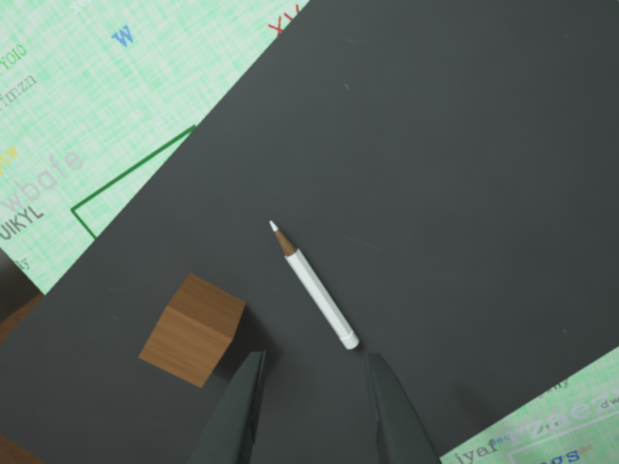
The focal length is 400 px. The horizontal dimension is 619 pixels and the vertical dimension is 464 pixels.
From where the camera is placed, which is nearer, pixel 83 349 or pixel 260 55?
pixel 260 55

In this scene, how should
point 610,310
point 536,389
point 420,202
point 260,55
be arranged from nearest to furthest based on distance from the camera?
point 260,55
point 420,202
point 610,310
point 536,389

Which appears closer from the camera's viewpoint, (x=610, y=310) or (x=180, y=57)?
(x=180, y=57)

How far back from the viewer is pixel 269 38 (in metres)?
0.216

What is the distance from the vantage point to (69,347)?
0.290 m

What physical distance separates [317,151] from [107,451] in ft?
0.964

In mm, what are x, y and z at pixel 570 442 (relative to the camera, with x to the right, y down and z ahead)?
(198, 160, 305)

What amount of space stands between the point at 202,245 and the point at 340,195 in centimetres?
9.4

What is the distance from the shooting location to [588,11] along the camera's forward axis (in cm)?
20.7

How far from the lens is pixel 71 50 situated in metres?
0.221

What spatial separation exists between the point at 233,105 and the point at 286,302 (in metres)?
0.129

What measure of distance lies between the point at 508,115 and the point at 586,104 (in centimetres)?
4.2

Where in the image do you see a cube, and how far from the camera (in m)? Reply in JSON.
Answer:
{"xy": [193, 331], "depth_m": 0.232}

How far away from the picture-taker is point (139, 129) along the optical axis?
235 mm

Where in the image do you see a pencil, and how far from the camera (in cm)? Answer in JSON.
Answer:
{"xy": [316, 290], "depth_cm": 25.7}

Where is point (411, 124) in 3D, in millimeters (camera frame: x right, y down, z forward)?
(58, -61, 229)

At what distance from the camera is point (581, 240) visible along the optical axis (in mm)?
249

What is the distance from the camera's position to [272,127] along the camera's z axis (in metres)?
0.232

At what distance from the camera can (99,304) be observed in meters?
0.277
